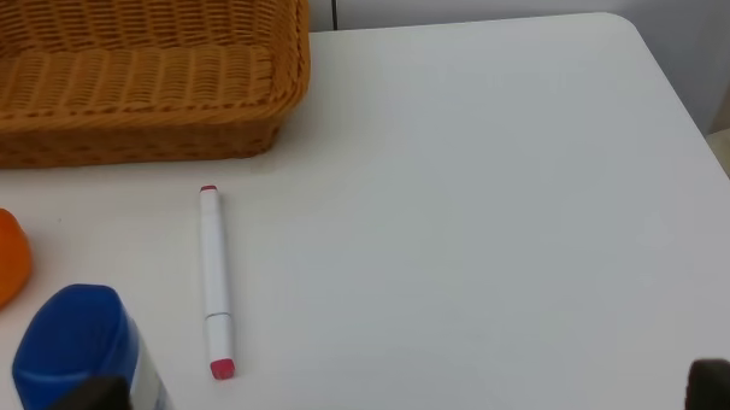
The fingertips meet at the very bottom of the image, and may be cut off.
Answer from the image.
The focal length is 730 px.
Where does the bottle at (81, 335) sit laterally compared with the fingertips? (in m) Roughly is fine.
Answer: The arm's lateral step to align the jaws with the bottle at (81, 335) is 0.10 m left.
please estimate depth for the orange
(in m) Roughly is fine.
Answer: From where the picture was taken, the orange is about 0.44 m away.
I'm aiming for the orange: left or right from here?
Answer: With respect to the fingers, the orange is located on the left.
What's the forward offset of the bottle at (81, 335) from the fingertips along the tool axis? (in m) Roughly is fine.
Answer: The approach depth from the fingertips to the bottle at (81, 335) is about 0.12 m.
